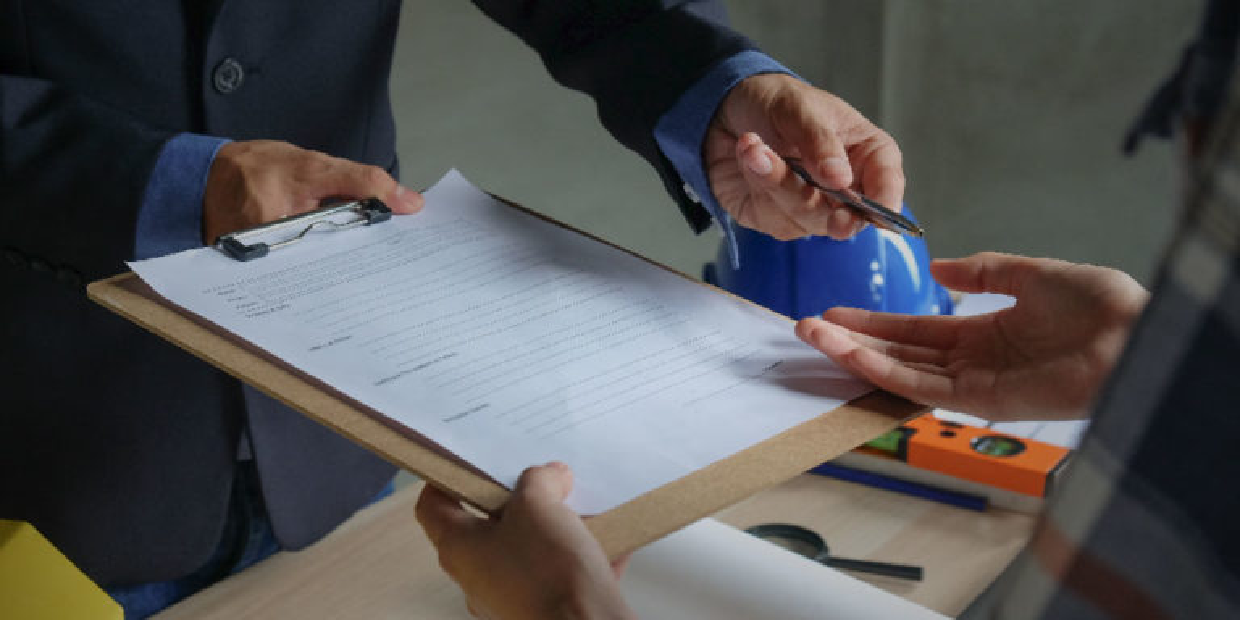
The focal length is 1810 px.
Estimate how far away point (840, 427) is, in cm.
89.8
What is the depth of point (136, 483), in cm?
123.7
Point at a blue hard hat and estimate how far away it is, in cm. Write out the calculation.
Pixel: (833, 275)
Endpoints: (707, 268), (946, 291)
Size in the image = √((946 − 707)² + (291 − 268)²) = 240 px
Physical size ≈ 16.6 cm
Distance = focal length × physical size / size in the image = 1810 × 16.6 / 240 = 125.2 cm
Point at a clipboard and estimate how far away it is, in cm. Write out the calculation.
Pixel: (475, 483)
Endpoints: (87, 289), (921, 412)
Size in the image = √((921 − 87)² + (412 − 289)²) = 843 px
Physical size ≈ 40.5 cm
Distance = focal length × physical size / size in the image = 1810 × 40.5 / 843 = 87.0 cm
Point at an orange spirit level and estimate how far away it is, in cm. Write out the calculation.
Pixel: (974, 454)
Endpoints: (866, 444), (1058, 470)
Size in the image = √((1058 − 866)² + (470 − 444)²) = 194 px
Physical size ≈ 12.5 cm
Distance = focal length × physical size / size in the image = 1810 × 12.5 / 194 = 116.6 cm
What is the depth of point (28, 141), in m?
1.07
